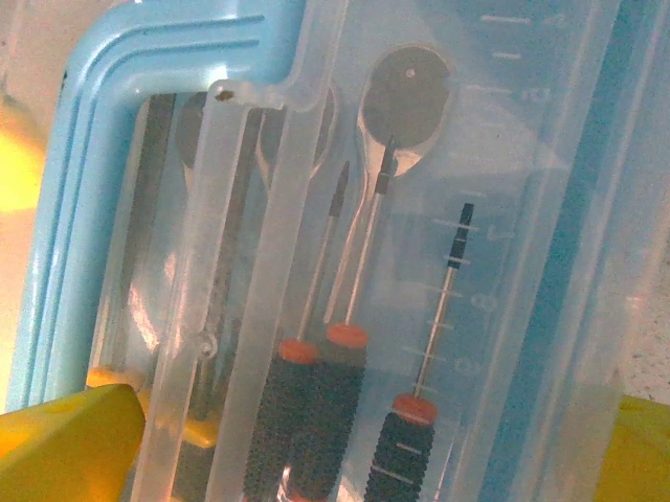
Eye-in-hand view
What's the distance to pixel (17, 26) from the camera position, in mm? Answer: 250mm.
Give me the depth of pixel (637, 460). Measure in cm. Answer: 6.7cm.
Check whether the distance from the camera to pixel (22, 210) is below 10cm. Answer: No.
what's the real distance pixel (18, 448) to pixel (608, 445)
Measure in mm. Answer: 102mm.
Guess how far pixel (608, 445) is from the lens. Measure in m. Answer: 0.074m.
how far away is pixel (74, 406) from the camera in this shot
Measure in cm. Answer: 7.9cm.
